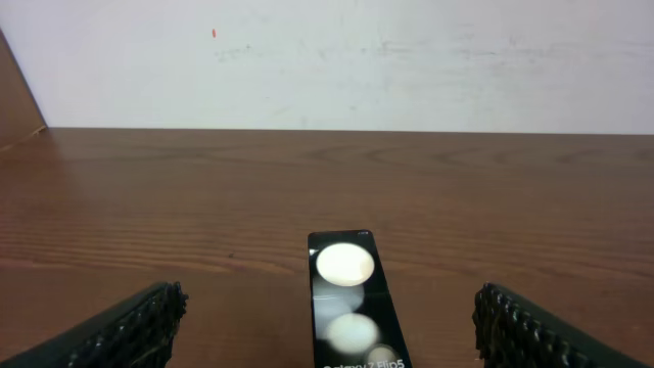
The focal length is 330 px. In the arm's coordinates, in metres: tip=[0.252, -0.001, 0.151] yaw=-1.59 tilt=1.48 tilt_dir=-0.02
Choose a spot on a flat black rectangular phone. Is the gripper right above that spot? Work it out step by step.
Flat black rectangular phone: at (352, 306)
Where the gripper would land: below the picture
Offset right in the picture ≈ 0.021 m
Offset up in the picture ≈ 0.123 m
Picture right, in the arm's axes = (cos(yaw), sin(yaw)) = (cos(-1.59), sin(-1.59)) = (-0.019, -1.000)
Picture up, in the arm's axes = (-sin(yaw), cos(yaw)) = (1.000, -0.019)
Move = offset right * picture right + offset up * picture up = 0.021 * (-0.019, -1.000) + 0.123 * (1.000, -0.019) = (0.123, -0.023) m
Target = tip + move = (0.252, -0.001) + (0.123, -0.023) = (0.375, -0.024) m
Distance to move = sqrt(0.123^2 + (-0.023)^2) = 0.125 m
Lined up (within 0.02 m)? 0.125 >= 0.02, so no
